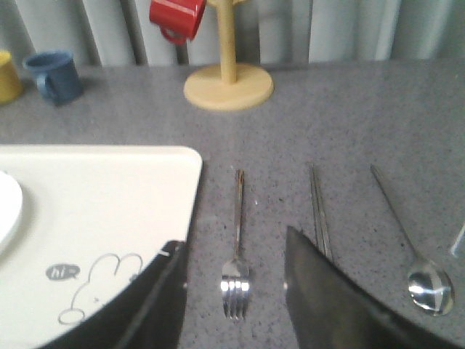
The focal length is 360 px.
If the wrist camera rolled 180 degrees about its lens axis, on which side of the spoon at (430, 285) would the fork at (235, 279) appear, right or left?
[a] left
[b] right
b
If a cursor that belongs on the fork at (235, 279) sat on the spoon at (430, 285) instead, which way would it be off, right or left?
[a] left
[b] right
b
